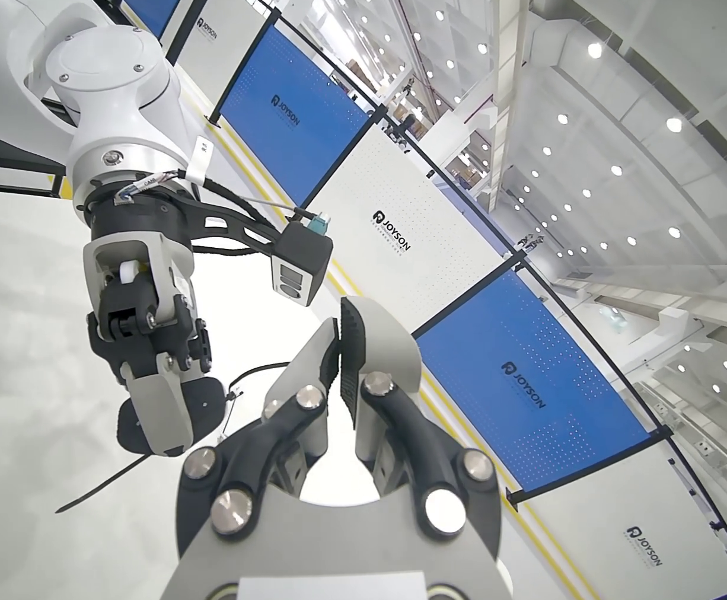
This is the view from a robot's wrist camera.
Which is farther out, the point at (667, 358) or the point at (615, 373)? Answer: The point at (667, 358) is the more distant one.
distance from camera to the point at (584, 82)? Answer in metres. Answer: Roughly 2.9 m.
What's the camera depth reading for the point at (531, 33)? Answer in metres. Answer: 2.9 m or so.
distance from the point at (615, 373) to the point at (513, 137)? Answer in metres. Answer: Approximately 4.0 m.
